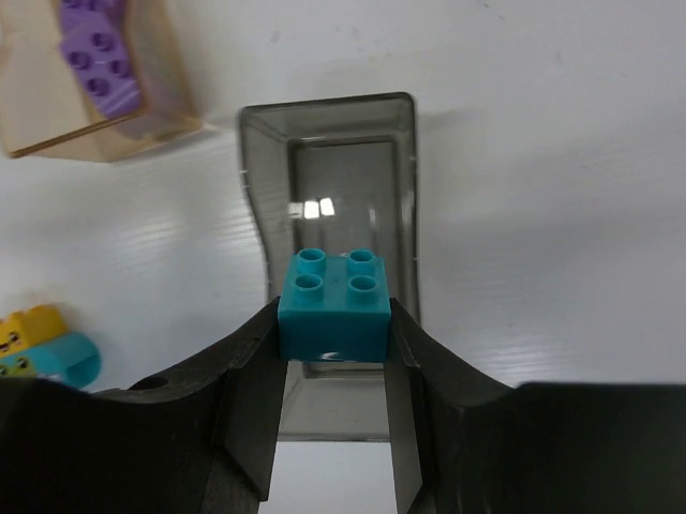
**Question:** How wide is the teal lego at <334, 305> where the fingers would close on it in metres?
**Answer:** About 0.032 m, judging by the image.

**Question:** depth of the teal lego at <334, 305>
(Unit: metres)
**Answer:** Estimated at 0.122 m.

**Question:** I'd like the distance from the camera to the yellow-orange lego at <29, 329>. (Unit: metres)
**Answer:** 0.256 m, roughly.

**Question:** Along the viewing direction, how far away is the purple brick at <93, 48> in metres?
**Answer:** It's about 0.214 m away.

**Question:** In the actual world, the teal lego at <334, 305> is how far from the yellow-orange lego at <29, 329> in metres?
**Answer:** Around 0.238 m.

